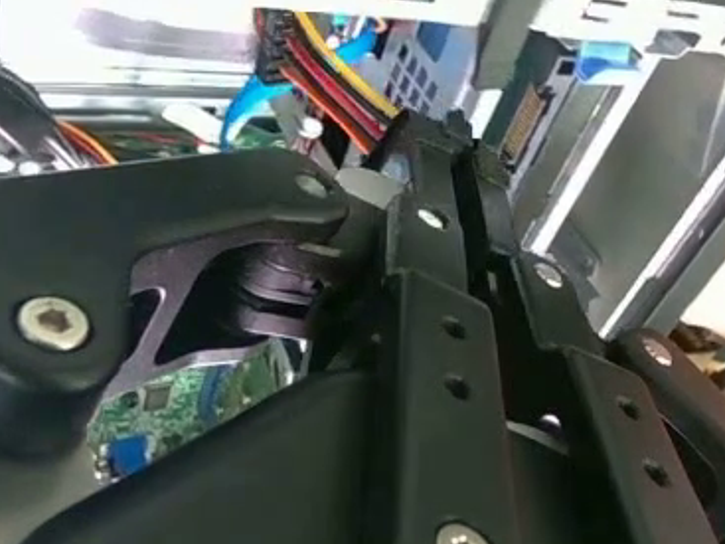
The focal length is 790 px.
Where along the depth axis is the spot at (702, 107), counting from the camera, in meters?
=> Approximately 0.242m
What's the range from the camera to the spot at (277, 200), in meters?
=> Approximately 0.104m
Determine whether the spot at (601, 119) or the spot at (161, 60) is closer to the camera.
=> The spot at (601, 119)
Where along the depth axis is the spot at (556, 270), counting from the camera, in meters?
=> Approximately 0.129m
Depth estimate for the spot at (139, 145), please. In meters, please.
=> Approximately 0.291m
